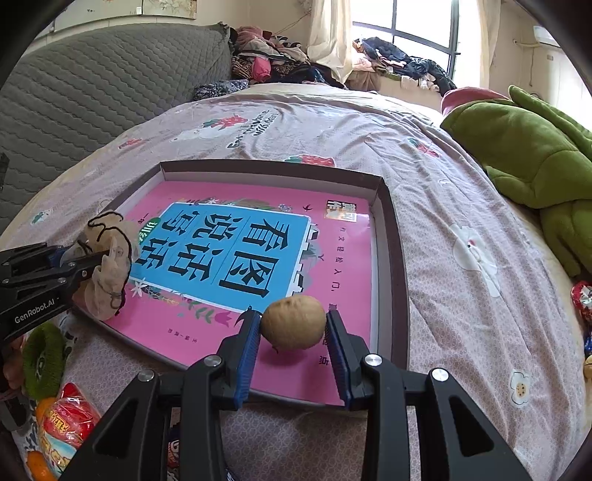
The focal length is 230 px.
Which border of the frame, left or right, lies furthest from the box at (389,221)?
left

Which side of the frame, right or left, is free of the box at (389,221)?
left

